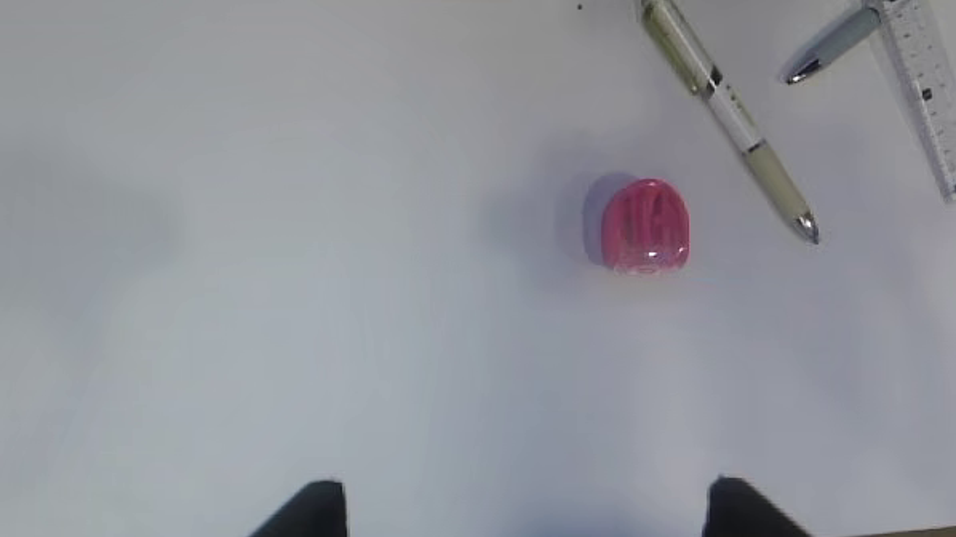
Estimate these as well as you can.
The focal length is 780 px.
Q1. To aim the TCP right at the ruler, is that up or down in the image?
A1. up

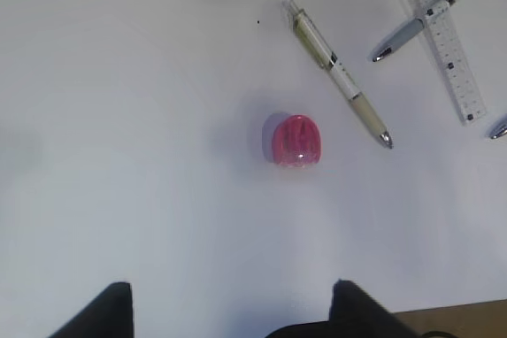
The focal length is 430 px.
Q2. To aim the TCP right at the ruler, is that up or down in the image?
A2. up

